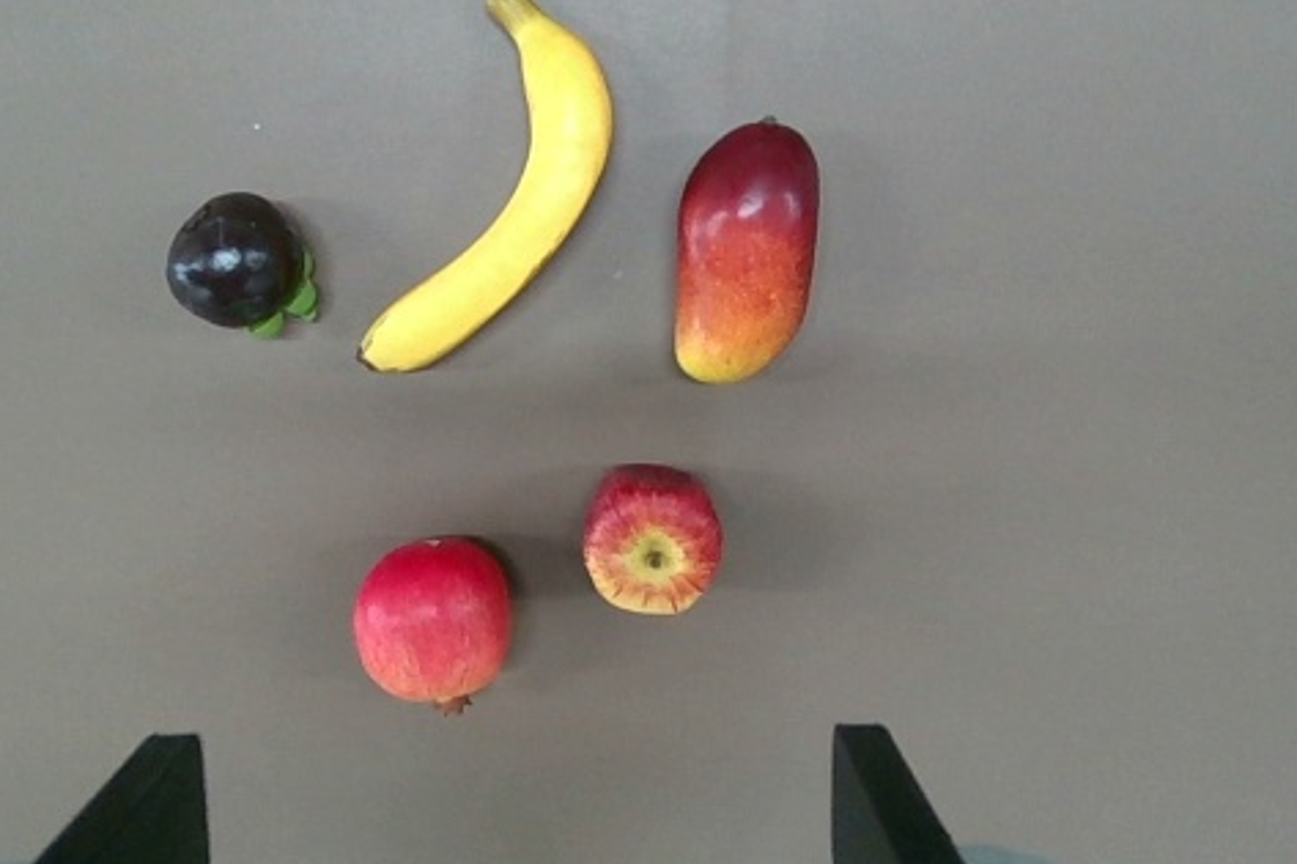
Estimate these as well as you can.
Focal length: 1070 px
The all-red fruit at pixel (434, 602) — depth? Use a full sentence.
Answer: Along the camera's viewing axis, the all-red fruit at pixel (434, 602) is 494 mm out.
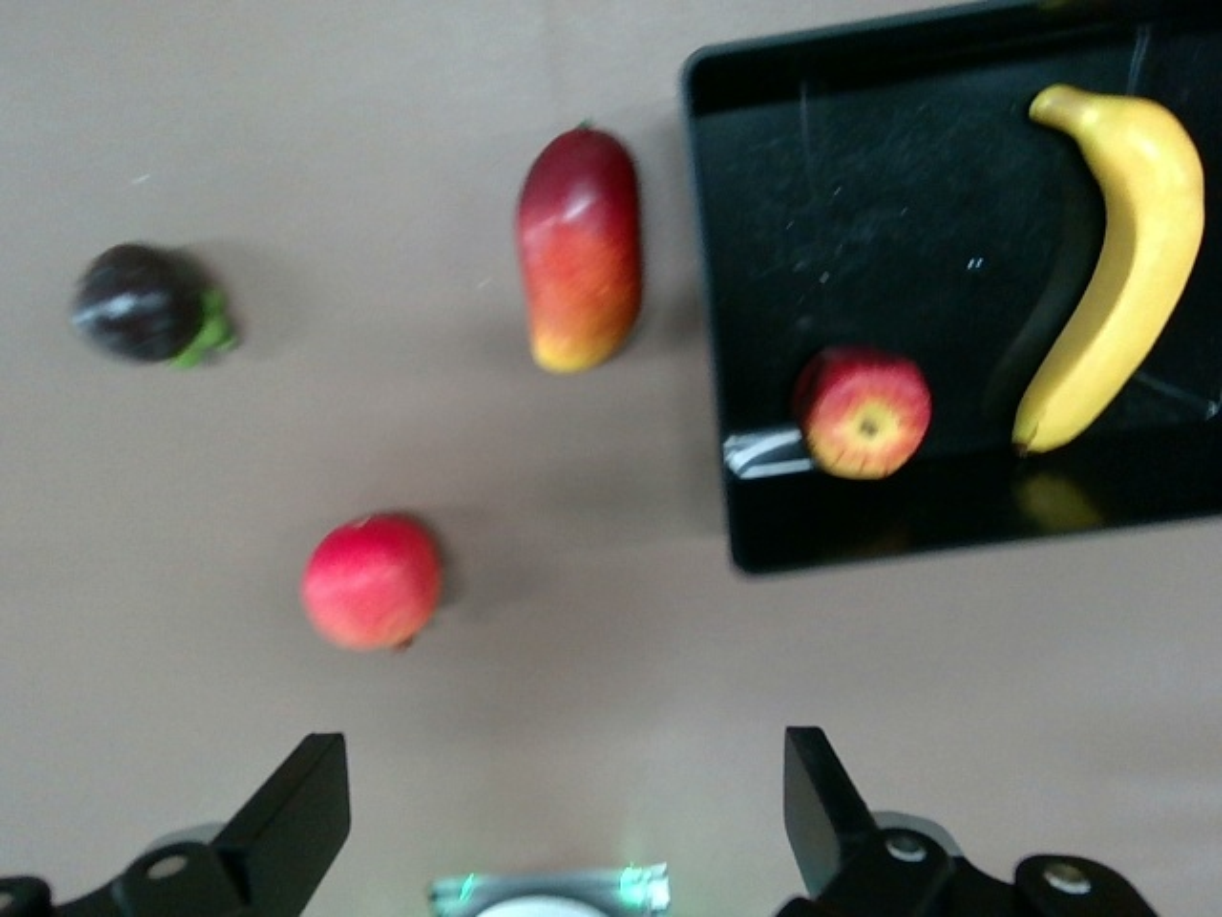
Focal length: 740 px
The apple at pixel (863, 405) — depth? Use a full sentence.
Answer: Along the camera's viewing axis, the apple at pixel (863, 405) is 374 mm out.
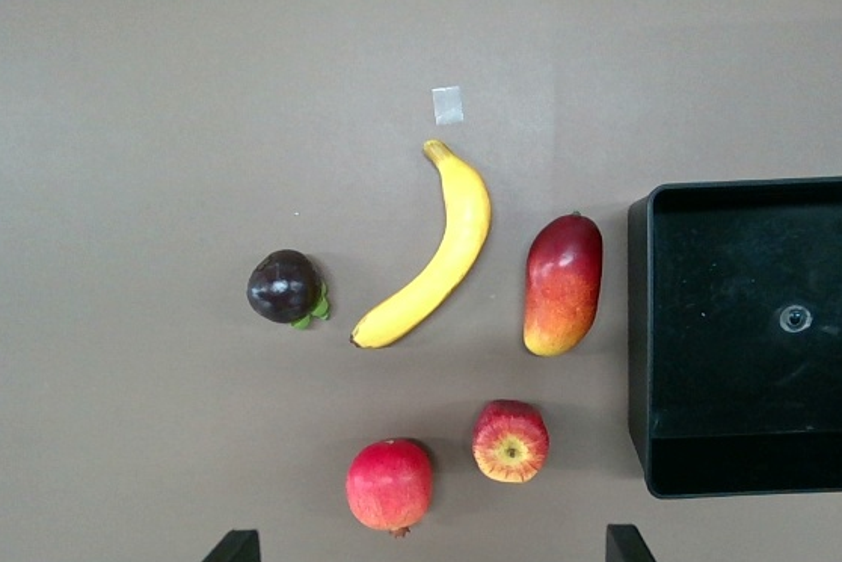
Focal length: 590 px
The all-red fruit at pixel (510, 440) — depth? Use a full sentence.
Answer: Along the camera's viewing axis, the all-red fruit at pixel (510, 440) is 486 mm out.
